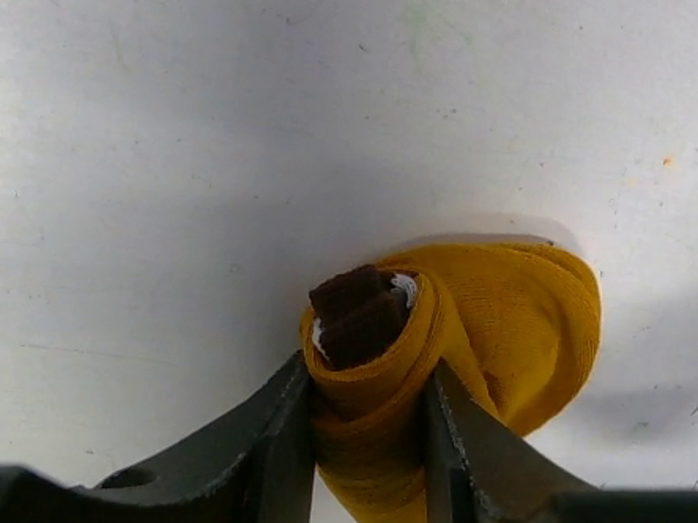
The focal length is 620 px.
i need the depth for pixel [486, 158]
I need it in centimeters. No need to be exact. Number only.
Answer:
15
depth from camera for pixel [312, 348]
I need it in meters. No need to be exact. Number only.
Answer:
0.13
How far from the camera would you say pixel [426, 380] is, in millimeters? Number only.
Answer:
128
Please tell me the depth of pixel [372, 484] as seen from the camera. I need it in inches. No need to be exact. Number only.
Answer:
5
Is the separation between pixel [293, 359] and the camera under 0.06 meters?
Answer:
nope
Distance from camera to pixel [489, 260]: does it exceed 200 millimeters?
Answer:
nope
